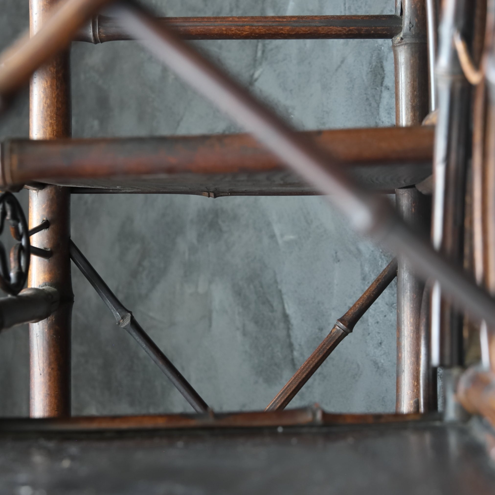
<question>Quick check: width of the diagonal bamboo brace located at [333, 338]? Reply in plain English.</question>
<answer>To fit around the diagonal bamboo brace located at [333, 338], the fingers should spread 1.0 centimeters.</answer>
